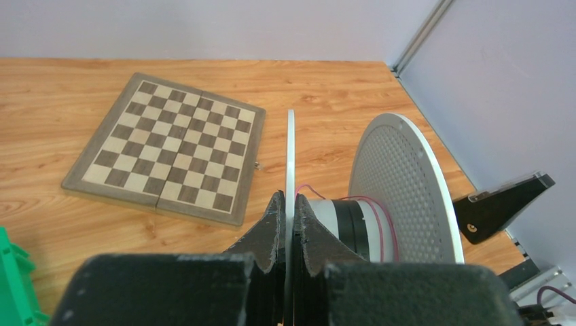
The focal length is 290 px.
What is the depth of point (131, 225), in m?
0.47
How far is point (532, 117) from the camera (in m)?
0.71
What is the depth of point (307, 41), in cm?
81.0
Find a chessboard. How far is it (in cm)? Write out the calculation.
Position in the image: (164, 163)
Opposite edges: (96, 131), (254, 166)
Size in the image = √((254 - 96)² + (166 - 131)²) = 162 px
Real size ≈ 28.5 cm
Depth = focal length · real size / size in the image = 290 · 28.5 / 162 = 51.0 cm
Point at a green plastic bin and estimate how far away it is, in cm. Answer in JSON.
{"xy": [17, 274], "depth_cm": 33.2}
